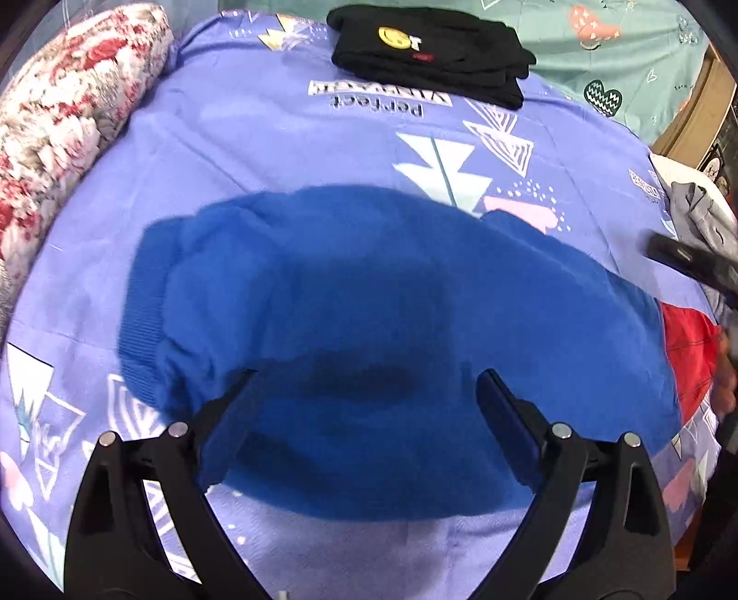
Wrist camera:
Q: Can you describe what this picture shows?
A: A blue garment with a red end is spread on a patterned purple sheet in front of a black gripper, with other fabric items around it.
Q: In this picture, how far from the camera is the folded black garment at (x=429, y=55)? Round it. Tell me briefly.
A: It's 24 cm away.
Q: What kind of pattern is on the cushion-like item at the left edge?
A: It has a floral pattern in red and pink tones on a pale background.
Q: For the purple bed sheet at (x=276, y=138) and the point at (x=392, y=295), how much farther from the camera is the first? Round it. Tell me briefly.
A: 10 cm, approximately.
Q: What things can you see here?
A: Blue garment, folded black clothing, floral pillow, patterned sheet, grey cloth, black grippers
